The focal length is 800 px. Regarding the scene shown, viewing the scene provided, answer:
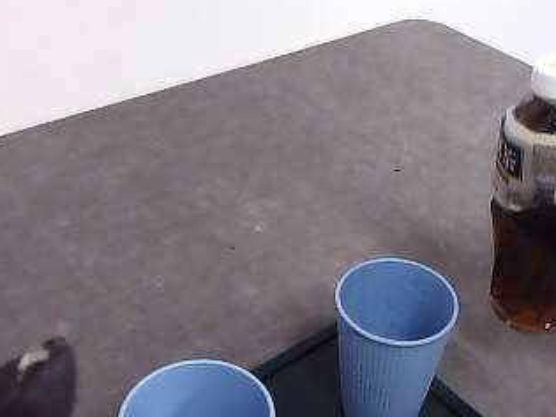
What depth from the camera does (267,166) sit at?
871 millimetres

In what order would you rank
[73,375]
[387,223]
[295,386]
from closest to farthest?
[73,375] → [295,386] → [387,223]

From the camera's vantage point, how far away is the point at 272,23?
1.051 m

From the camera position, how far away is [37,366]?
11.6 centimetres

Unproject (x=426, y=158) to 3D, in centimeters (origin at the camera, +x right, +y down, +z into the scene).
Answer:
(16.9, -5.7, 90.3)

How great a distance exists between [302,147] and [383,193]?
0.386 feet

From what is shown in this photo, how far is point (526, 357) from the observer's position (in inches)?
25.85

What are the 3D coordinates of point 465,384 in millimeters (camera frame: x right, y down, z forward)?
(148, 139, 631)

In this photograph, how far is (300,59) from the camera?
1090mm

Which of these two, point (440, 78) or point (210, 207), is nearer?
point (210, 207)

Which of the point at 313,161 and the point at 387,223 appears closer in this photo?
the point at 387,223

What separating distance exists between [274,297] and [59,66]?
371 mm

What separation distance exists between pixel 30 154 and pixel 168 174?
0.468 ft

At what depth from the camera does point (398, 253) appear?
0.763 metres

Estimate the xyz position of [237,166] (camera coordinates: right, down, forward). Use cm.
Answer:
(-4.3, -4.5, 86.7)

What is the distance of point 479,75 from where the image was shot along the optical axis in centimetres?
109.3

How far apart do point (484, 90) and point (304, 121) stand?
27.1 cm

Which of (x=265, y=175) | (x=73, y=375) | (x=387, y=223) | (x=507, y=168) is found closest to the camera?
(x=73, y=375)

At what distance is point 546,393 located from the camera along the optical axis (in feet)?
2.056

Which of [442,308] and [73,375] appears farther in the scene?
[442,308]

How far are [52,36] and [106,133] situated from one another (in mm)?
116

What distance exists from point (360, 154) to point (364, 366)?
0.400 meters

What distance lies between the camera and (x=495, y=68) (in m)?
1.114
